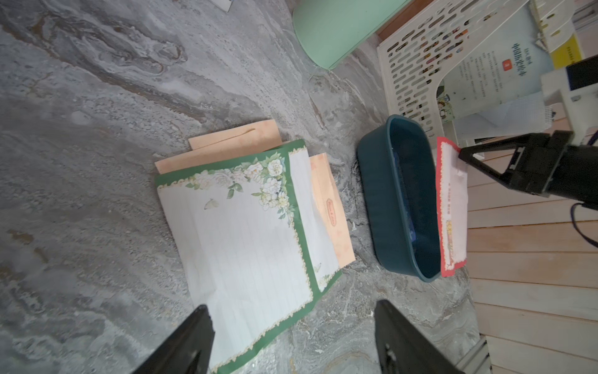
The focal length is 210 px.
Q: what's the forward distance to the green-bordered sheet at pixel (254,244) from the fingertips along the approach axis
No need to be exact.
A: Around 0.09 m
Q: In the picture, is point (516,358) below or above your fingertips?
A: Below
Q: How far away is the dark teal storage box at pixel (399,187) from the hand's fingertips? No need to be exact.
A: Around 0.25 m
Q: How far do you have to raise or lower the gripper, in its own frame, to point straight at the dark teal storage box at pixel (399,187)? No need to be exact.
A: Down by 0.04 m
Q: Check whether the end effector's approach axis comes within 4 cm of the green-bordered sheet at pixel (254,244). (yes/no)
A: No
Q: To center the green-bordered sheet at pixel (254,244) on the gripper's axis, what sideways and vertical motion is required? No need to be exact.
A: Left by 0.04 m, then down by 0.05 m
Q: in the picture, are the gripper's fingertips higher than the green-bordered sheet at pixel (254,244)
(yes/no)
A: No
